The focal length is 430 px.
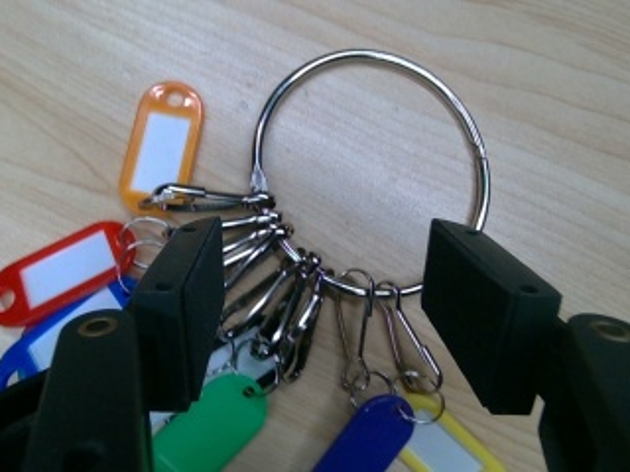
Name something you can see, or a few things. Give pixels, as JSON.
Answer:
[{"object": "key ring", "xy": [375, 168]}]

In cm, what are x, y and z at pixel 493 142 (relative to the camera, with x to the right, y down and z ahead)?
(6.5, -3.5, 16.2)

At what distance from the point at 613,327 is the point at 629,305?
0.115 metres

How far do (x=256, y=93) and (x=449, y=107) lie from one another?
7.1cm

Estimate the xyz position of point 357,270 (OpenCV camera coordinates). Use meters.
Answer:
(0.014, 0.011, 0.143)

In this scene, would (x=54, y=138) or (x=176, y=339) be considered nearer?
(x=176, y=339)

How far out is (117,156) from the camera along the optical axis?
138mm

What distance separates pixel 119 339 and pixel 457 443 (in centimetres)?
11.8

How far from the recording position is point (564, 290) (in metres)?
0.160

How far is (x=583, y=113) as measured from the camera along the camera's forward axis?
170 mm

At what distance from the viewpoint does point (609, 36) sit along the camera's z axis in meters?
0.176

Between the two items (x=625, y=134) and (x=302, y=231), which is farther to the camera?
(x=625, y=134)

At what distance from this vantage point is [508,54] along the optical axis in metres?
0.168

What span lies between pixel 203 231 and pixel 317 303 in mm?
56

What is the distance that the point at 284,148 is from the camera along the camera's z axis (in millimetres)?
148

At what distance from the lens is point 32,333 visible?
0.119 meters

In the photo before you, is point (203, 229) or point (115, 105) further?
point (115, 105)

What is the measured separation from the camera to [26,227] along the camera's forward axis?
130 mm
